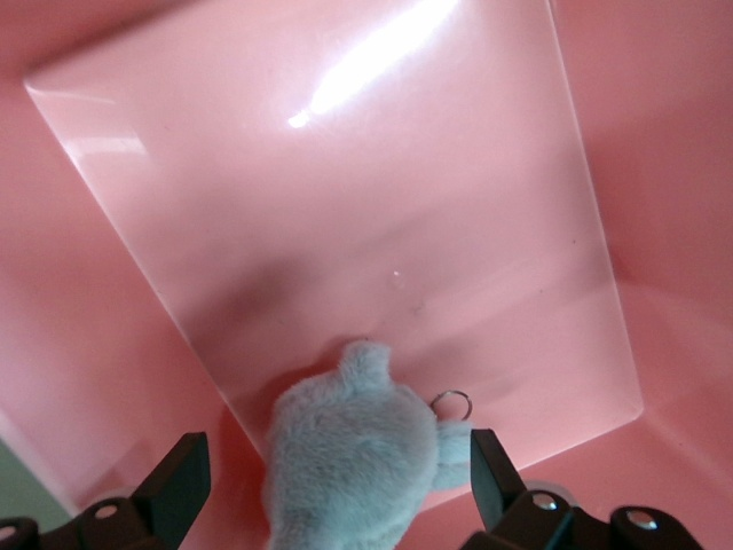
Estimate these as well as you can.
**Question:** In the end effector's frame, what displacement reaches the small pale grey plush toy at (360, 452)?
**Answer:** Right 0.7 cm, down 1.1 cm, forward 1.1 cm.

